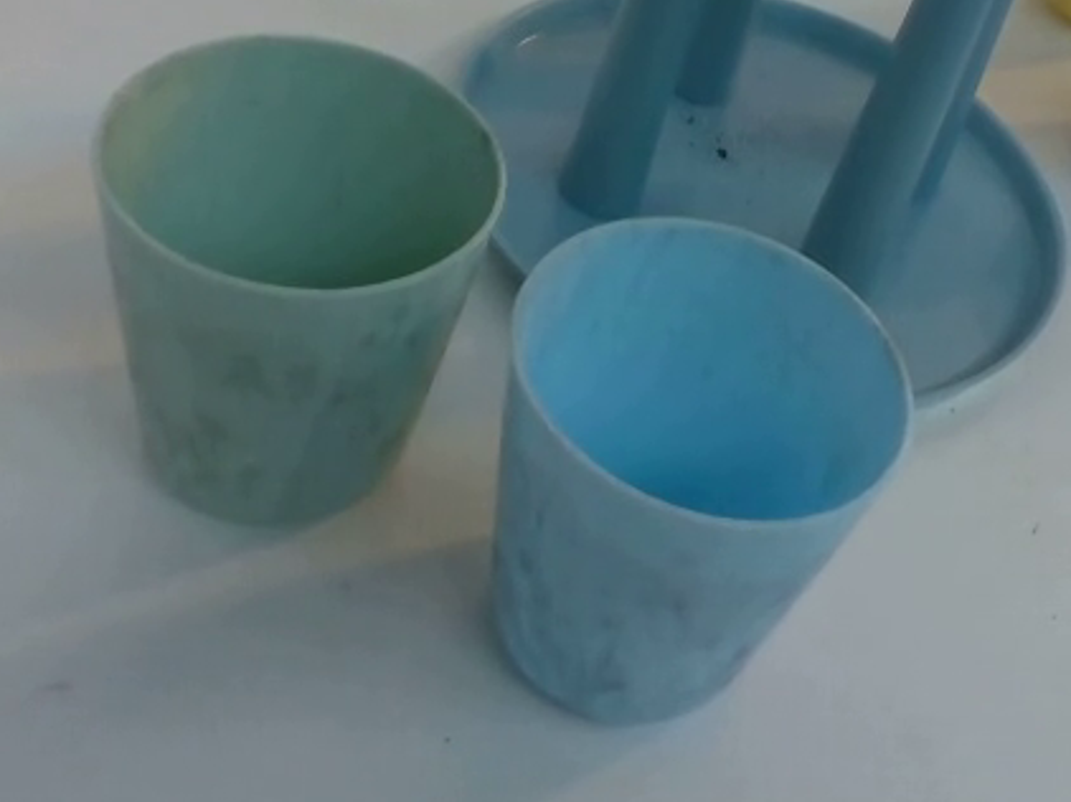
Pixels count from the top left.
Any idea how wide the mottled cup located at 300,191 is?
That'd be about 71 mm.
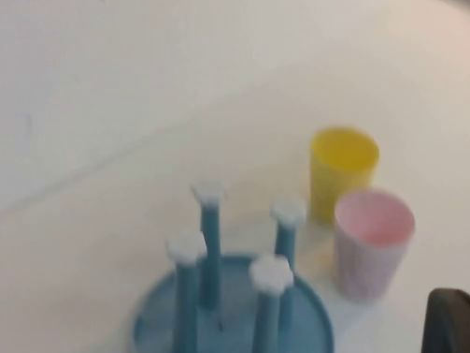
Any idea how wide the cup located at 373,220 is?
That'd be about 70 mm.
